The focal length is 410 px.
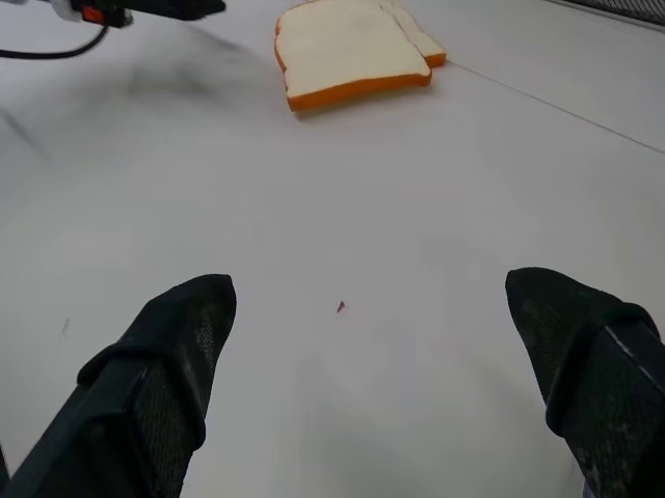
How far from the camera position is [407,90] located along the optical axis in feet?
1.048

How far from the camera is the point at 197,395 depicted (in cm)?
7.5

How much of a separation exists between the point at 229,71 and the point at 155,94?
6.6cm

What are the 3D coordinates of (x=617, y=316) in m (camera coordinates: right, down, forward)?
(0.048, 0.011, 0.067)

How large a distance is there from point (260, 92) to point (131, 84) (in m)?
0.118

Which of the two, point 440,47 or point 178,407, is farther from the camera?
point 440,47

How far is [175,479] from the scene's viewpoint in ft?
0.225

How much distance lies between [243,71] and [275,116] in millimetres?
76

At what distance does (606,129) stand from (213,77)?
0.304 m

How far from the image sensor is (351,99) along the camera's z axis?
0.319 metres

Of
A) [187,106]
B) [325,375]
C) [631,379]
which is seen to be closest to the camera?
[631,379]

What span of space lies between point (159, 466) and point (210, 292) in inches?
1.42

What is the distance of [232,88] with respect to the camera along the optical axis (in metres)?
0.339

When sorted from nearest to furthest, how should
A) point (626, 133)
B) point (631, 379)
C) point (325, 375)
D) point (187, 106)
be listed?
point (631, 379)
point (325, 375)
point (626, 133)
point (187, 106)

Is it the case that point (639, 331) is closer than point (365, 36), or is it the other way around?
point (639, 331)

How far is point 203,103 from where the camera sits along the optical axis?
0.329 metres

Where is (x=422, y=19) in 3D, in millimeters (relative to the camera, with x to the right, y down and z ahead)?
(90, -217, 383)

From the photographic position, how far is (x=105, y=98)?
1.131 feet

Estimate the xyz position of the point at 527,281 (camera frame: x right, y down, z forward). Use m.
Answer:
(0.045, 0.007, 0.092)

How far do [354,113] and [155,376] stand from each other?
277 millimetres

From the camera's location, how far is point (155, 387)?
2.48 inches

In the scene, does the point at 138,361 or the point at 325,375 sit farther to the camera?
the point at 325,375

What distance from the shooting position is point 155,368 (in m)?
0.063
